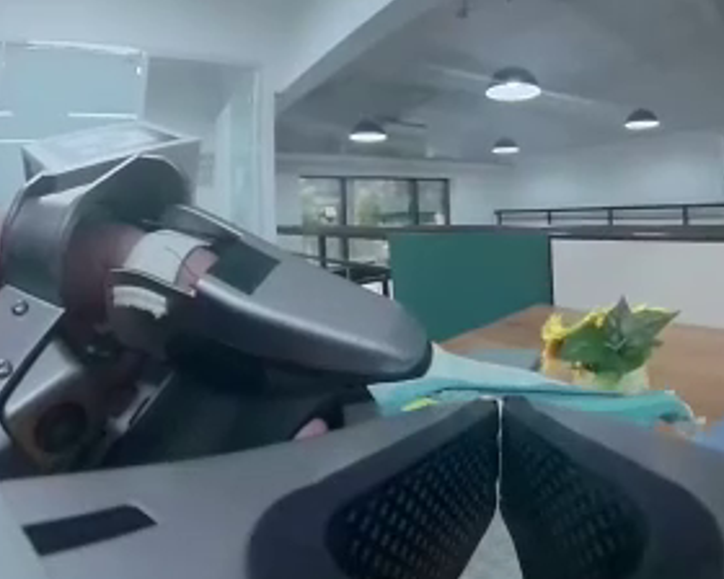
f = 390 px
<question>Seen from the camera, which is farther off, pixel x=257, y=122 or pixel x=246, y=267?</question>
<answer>That would be pixel x=257, y=122.</answer>
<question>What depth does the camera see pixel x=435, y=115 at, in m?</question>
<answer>Somewhere near 5.09 metres.</answer>
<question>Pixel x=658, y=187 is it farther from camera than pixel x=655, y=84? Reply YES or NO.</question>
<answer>YES</answer>
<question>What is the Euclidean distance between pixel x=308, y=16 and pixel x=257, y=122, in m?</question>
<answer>It's about 0.95 metres.</answer>
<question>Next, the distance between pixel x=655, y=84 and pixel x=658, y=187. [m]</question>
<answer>They're about 1.52 metres apart.</answer>
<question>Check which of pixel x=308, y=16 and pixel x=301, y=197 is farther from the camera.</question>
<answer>Pixel x=301, y=197 is the more distant one.</answer>
